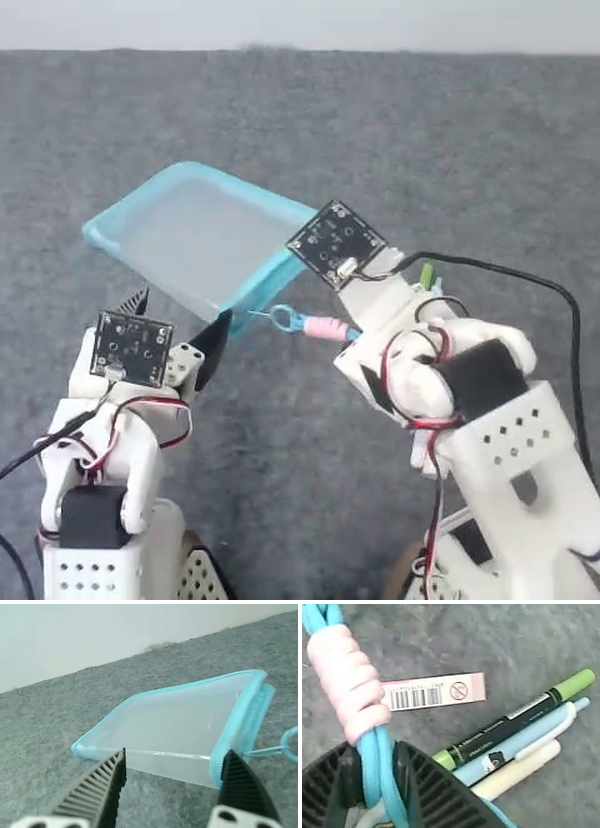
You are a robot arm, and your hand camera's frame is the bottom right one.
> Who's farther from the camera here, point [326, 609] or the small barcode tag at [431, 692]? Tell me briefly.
The small barcode tag at [431, 692] sits farther back.
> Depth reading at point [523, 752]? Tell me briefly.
Around 25.3 cm.
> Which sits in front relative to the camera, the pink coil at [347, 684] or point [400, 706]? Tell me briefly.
The pink coil at [347, 684], by the look of it.
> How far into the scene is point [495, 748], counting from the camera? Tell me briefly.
Approximately 24.7 cm.
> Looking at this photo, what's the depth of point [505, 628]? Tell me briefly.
Looks like 25.6 cm.
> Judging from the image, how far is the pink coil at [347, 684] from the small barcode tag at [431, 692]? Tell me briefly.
Around 11.4 cm.
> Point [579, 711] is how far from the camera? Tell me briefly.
Point [579, 711] sits about 26.8 cm away.
